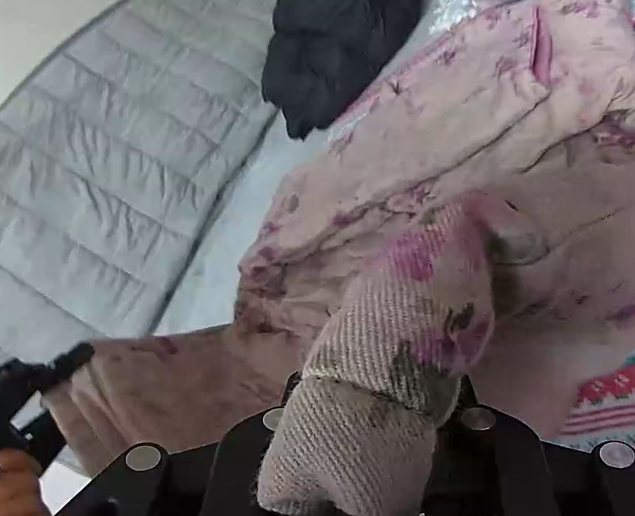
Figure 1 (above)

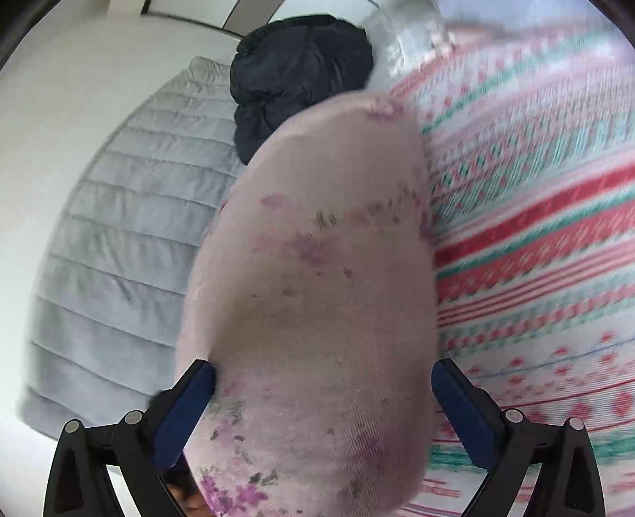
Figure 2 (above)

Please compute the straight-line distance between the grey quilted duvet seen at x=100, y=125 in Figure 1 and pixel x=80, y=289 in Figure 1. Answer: 17.1in.
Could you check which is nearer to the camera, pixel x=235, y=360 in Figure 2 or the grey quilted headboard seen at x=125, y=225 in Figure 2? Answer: Pixel x=235, y=360 in Figure 2.
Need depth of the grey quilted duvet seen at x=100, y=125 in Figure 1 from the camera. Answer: 40.8in.
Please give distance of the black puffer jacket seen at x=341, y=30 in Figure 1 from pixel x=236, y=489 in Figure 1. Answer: 34.6in.
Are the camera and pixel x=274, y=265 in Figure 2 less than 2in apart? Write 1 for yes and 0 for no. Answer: 0
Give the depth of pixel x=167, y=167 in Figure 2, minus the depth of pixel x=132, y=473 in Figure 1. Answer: 26.8in.
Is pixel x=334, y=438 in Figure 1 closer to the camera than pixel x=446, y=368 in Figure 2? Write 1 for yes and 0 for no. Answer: 1
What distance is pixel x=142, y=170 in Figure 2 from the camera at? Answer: 28.2in.
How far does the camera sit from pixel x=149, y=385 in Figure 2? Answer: 20.5in.
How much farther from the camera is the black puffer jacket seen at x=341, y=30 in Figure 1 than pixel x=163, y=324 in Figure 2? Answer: 8.2in.
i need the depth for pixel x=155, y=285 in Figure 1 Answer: 37.5in.
